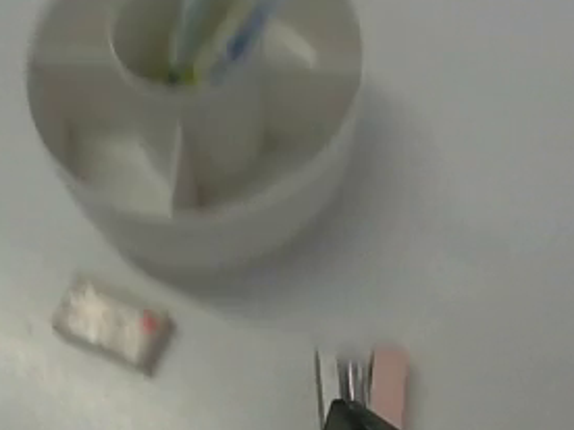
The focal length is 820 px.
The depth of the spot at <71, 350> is 39.4 centimeters.
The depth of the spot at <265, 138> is 39.2 centimeters.
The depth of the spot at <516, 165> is 43.1 centimeters.
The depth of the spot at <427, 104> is 44.2 centimeters.
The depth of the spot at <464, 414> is 38.6 centimeters.
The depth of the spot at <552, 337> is 40.0 centimeters.
